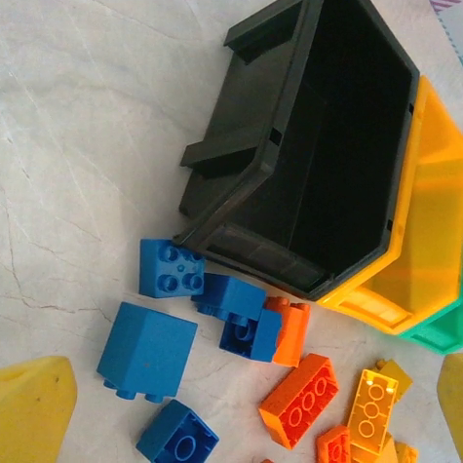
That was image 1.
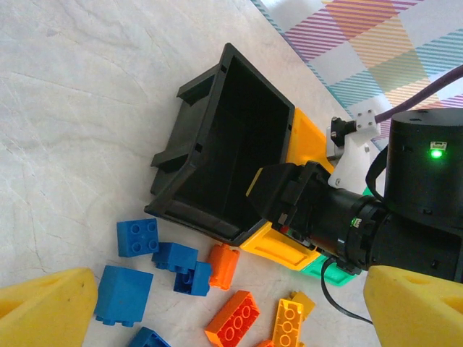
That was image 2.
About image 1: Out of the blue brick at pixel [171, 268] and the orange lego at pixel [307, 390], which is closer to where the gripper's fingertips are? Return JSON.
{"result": "blue brick"}

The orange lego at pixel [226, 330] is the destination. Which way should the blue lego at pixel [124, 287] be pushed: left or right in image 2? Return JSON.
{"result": "right"}

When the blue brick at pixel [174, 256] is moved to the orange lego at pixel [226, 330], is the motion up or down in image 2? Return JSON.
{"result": "down"}

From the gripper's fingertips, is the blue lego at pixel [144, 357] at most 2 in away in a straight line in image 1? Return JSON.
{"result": false}

